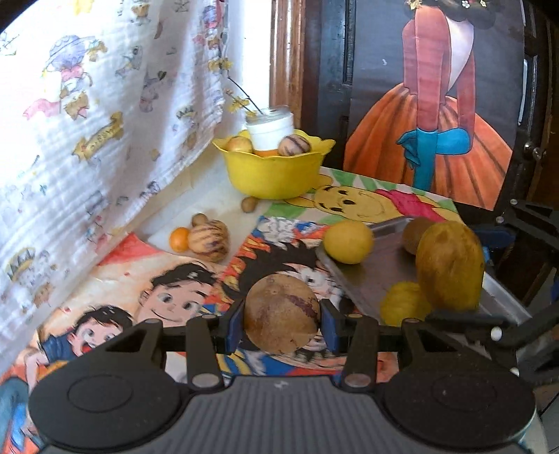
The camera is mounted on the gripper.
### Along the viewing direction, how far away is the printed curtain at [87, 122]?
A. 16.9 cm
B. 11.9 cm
A

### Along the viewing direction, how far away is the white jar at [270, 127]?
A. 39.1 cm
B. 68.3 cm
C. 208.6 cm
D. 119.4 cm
A

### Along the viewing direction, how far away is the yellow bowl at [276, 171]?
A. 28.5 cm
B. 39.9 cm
B

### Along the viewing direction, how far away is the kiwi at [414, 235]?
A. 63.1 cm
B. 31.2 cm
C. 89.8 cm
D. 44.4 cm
B

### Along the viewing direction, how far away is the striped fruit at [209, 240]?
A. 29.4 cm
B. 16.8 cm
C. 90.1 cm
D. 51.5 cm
A

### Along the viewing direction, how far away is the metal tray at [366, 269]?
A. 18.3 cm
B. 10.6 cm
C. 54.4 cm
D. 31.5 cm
D

